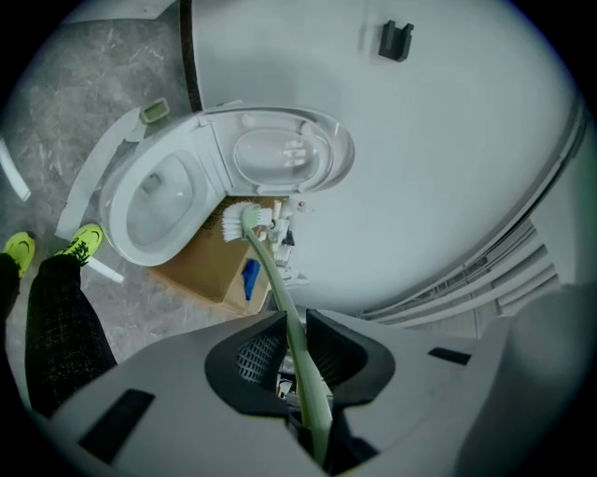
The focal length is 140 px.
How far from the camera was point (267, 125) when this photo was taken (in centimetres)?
38.5

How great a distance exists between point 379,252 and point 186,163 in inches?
58.62

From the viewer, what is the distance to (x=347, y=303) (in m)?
2.55

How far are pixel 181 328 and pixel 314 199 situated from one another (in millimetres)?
1504

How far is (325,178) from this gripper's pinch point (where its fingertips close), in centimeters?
56.0

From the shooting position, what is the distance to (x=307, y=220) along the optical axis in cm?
104.9

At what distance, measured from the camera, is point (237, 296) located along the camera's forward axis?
0.54m

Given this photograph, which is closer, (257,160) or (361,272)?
(257,160)

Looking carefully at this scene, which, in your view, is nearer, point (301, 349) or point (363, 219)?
point (301, 349)

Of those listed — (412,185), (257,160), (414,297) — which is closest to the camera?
(257,160)

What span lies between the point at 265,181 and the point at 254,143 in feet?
0.59

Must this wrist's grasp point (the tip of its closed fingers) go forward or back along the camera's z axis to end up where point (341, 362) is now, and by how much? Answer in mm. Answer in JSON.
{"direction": "back", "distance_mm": 43}

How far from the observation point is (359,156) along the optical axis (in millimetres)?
610

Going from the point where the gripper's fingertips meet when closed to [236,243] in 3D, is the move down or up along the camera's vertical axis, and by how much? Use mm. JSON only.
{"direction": "up", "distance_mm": 40}

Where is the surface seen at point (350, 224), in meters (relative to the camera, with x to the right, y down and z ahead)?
(0.381, -0.114, 1.011)

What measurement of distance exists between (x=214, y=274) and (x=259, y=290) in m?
0.42

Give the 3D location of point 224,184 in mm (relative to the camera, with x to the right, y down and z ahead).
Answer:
(-350, -261, 596)

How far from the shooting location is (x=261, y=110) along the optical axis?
1.109ft

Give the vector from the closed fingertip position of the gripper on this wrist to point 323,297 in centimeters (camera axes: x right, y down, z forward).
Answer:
(44.2, 101.0, 237.7)

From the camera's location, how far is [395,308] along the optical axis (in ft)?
6.59

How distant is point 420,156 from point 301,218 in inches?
32.66

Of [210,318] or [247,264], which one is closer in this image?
[247,264]

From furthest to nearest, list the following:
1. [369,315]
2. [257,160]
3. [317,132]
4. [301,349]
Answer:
1. [369,315]
2. [257,160]
3. [317,132]
4. [301,349]

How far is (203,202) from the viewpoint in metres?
0.54

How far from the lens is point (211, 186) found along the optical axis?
1.785 feet

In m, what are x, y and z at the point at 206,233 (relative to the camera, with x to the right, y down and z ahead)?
(-0.405, -0.030, 0.558)

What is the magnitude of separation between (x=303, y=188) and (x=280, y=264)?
2.765 feet
